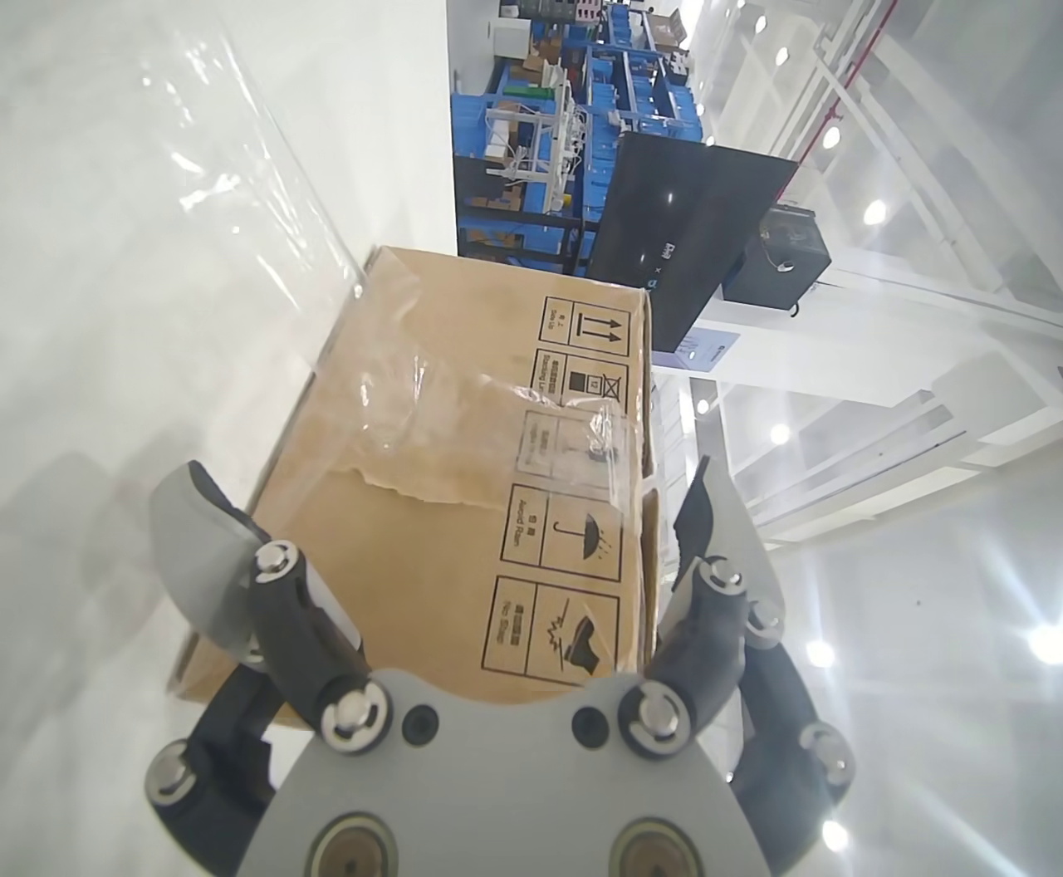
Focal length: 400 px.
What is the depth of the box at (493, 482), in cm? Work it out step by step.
Physical span ≈ 16.7 cm
Endpoints: (277, 448), (655, 508)
Apparent span = √((655 − 277)² + (508 − 448)²) = 383 px
Distance from the camera = focal length × physical span ÷ apparent span = 400 × 16.7 ÷ 383 = 17.4 cm
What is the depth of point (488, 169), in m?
2.142
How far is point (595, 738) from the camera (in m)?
0.057
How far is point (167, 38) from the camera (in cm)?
8.6
